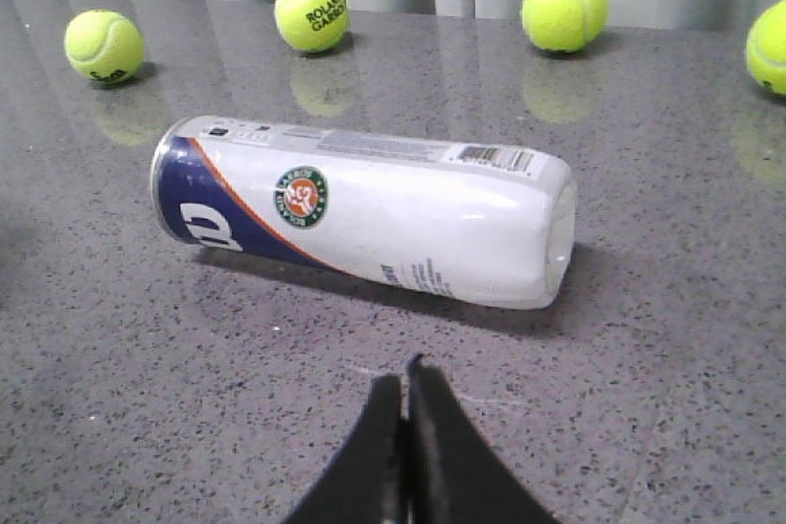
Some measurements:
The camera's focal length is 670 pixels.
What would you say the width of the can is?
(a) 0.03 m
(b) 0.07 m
(b) 0.07 m
